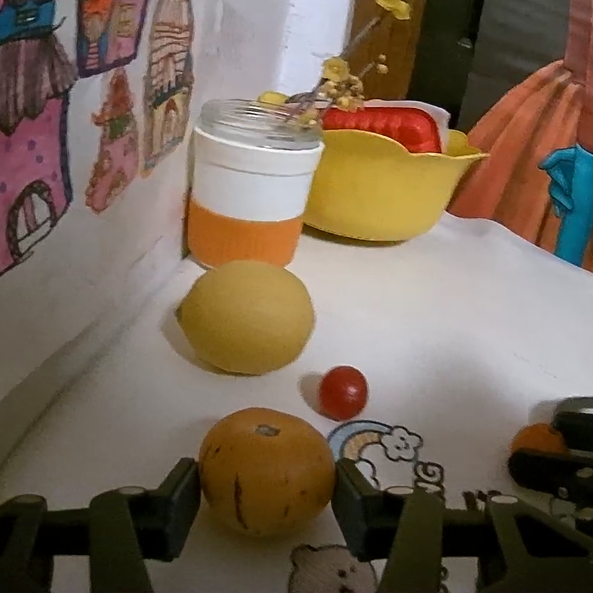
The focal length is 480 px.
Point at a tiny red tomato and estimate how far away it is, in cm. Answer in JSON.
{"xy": [344, 386], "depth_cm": 21.4}
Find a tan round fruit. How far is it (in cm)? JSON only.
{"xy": [266, 464], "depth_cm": 13.2}
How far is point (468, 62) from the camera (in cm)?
58.9
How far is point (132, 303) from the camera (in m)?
0.262
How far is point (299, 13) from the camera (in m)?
0.436
